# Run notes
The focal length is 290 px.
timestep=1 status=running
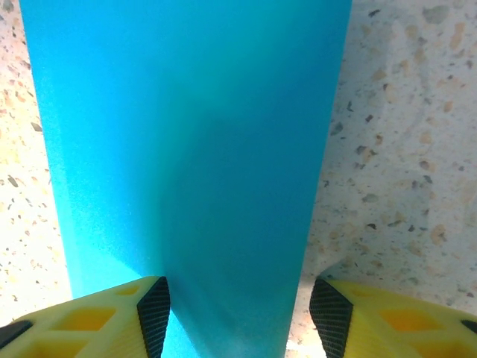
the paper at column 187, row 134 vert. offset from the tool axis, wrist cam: 5 cm up
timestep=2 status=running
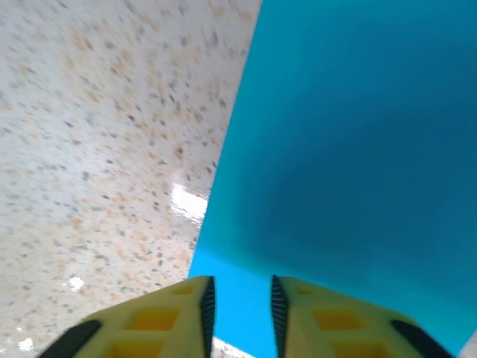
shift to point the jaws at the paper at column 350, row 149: 3 cm right and 4 cm up
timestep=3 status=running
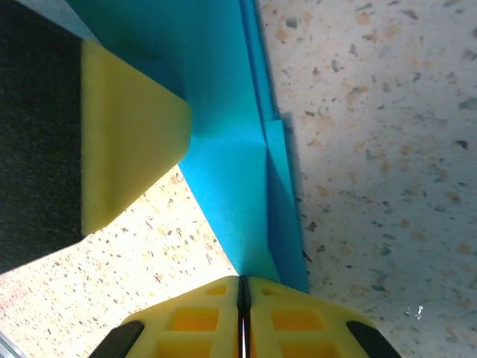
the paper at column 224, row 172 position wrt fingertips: 1 cm left, 4 cm up and 1 cm forward
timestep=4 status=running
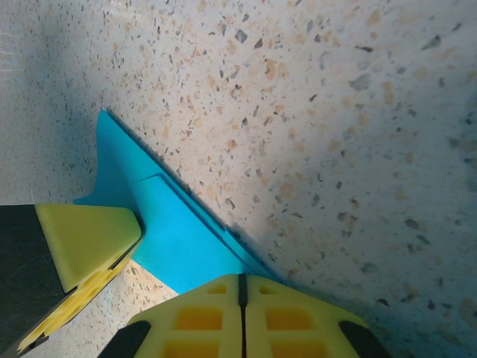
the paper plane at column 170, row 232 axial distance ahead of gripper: 3 cm
